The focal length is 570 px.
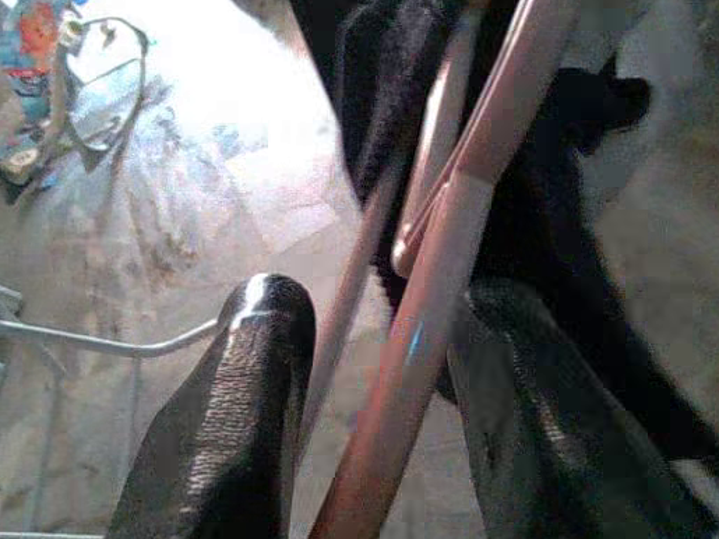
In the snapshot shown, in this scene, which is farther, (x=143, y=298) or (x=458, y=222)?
(x=143, y=298)

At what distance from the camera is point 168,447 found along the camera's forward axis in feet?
0.199

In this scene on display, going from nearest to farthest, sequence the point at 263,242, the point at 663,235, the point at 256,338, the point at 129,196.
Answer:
the point at 256,338 → the point at 663,235 → the point at 263,242 → the point at 129,196

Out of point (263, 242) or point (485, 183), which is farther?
point (263, 242)

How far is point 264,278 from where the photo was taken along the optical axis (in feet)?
0.304

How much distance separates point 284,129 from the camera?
1400 millimetres

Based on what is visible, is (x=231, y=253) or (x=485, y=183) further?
(x=231, y=253)

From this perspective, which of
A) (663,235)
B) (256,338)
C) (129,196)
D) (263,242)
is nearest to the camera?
(256,338)

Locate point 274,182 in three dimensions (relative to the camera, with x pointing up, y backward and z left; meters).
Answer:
(0.201, -1.312, 0.194)

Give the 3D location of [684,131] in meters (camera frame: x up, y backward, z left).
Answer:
(0.227, -0.960, -0.536)

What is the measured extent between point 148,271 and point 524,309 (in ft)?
4.522

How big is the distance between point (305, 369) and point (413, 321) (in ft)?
0.055

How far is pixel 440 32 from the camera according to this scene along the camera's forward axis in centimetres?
13.4

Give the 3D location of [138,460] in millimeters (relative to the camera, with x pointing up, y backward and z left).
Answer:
(-21, -62, 24)

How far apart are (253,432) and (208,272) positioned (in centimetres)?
123.5

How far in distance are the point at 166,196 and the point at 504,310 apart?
4.942 feet

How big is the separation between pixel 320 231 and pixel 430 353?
1093 millimetres

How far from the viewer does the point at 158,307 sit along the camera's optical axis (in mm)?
1272

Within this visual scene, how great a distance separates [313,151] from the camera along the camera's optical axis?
1.307 metres

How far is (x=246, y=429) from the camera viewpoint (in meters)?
0.060

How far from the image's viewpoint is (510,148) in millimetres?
90

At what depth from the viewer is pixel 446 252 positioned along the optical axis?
0.279 ft

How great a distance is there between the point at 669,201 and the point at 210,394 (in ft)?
3.309
